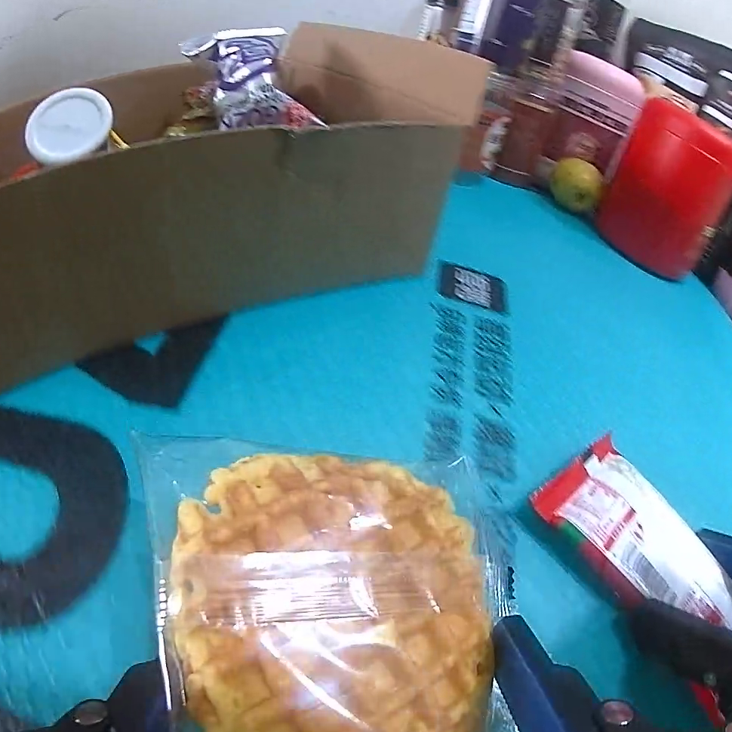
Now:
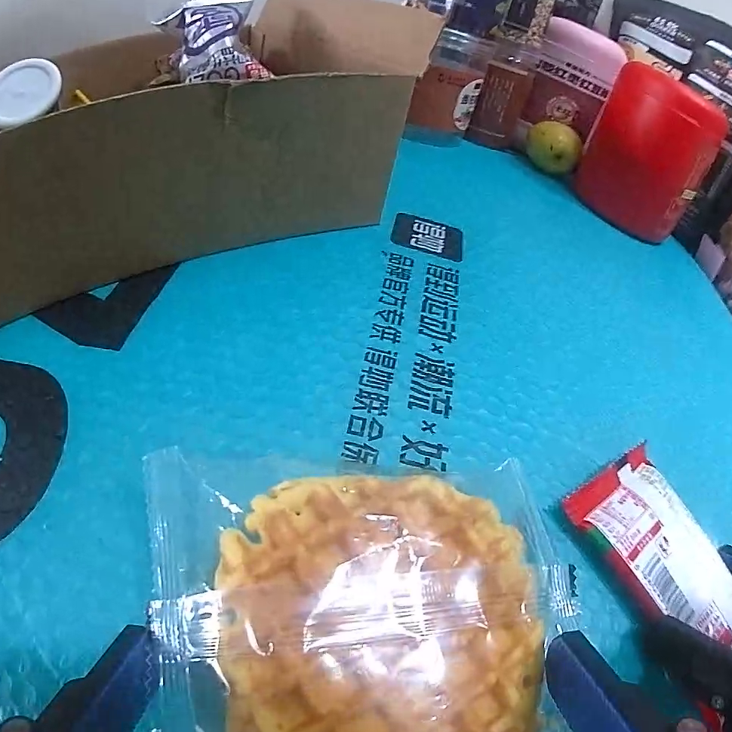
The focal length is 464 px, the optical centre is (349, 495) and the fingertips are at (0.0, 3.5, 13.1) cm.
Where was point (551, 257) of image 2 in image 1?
[579, 299]
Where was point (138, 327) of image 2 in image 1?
[193, 385]
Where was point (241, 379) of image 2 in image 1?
[306, 442]
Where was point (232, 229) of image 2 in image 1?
[283, 280]
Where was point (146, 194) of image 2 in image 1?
[200, 243]
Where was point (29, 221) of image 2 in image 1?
[77, 267]
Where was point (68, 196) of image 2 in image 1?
[119, 242]
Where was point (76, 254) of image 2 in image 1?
[121, 301]
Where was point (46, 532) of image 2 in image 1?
[113, 605]
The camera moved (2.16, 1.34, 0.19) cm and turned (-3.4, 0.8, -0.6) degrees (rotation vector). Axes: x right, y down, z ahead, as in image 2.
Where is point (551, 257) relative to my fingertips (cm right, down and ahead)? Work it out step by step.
Match in image 1: (579, 299)
Lens distortion: too large to triangulate
Depth by eye ≈ 23.5 cm
Right of the camera ≈ 12.2 cm
Down from the camera ≈ -14.4 cm
From the fingertips = (right, down, depth) - fingertips = (12.2, -14.4, 23.5) - (0.0, 3.5, 13.1) = (12.2, -17.9, 10.4) cm
Would closing now pinch that exact spot? no
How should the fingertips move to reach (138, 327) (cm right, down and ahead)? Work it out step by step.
Match in image 1: (193, 385)
Lens distortion: too large to triangulate
Depth by eye ≈ 15.8 cm
Right of the camera ≈ -8.2 cm
Down from the camera ≈ -6.5 cm
From the fingertips = (right, down, depth) - fingertips = (-8.2, -6.5, 15.8) - (0.0, 3.5, 13.1) = (-8.2, -10.0, 2.7) cm
Would closing now pinch that exact spot? no
